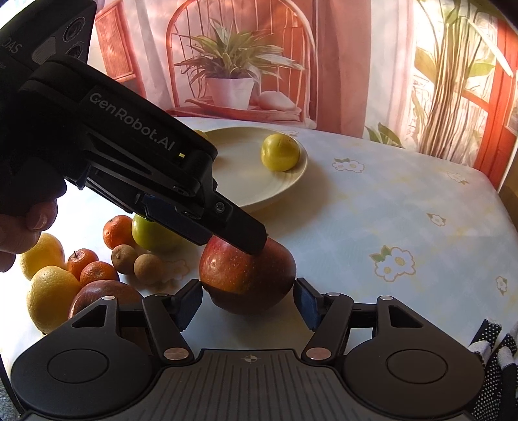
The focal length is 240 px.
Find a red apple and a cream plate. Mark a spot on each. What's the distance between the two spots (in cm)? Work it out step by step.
Red apple: pixel (247, 278), depth ≈ 12.0 cm
Cream plate: pixel (245, 181), depth ≈ 28.6 cm
Gap across the image ≈ 7.9 cm
Depth gap = 28.6 − 12.0 = 16.6 cm
Distance = √(gap across the image² + depth gap²) = √(7.9² + 16.6²) = 18.4 cm
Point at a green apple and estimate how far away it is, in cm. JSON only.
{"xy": [152, 236], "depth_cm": 20.2}
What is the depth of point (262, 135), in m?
0.342
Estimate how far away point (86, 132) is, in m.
0.063
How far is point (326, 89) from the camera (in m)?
0.441
